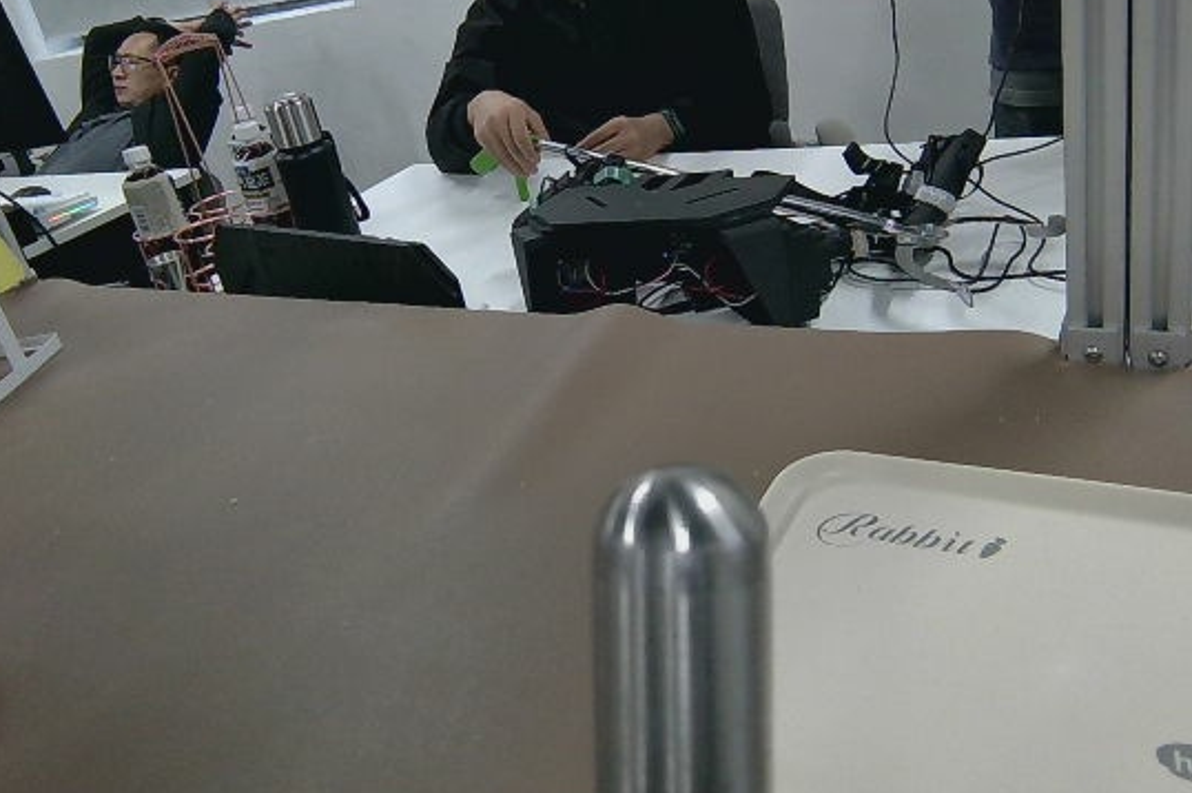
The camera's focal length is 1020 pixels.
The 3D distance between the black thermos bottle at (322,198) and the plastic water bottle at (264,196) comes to 8.8 centimetres.
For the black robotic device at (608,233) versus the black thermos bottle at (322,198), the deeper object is the black thermos bottle.
